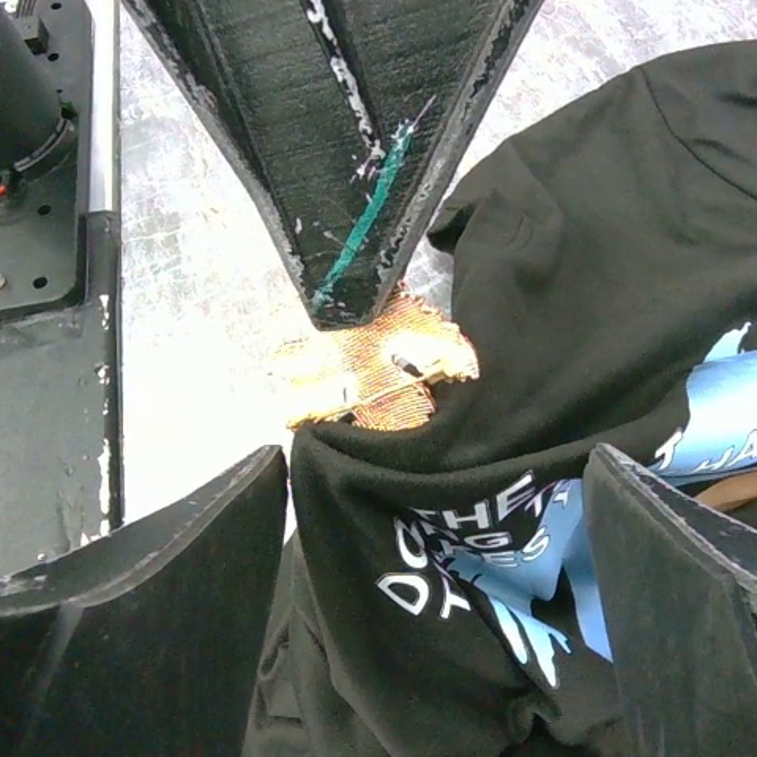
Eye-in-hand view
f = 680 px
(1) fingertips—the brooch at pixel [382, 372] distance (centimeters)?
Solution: 3 cm
